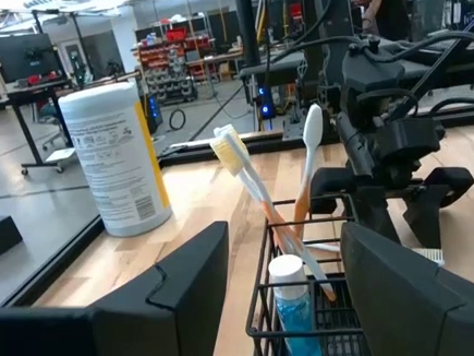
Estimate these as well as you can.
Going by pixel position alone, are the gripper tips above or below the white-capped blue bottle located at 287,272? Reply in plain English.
In the image, the gripper tips are above the white-capped blue bottle located at 287,272.
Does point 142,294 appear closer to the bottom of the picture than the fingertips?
Yes.
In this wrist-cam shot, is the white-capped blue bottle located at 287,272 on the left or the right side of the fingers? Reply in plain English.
Going by the photo, right.
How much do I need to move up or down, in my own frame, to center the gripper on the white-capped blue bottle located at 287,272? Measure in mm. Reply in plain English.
You need 83 mm down.
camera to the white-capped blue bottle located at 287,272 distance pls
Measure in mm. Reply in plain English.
Close to 229 mm.
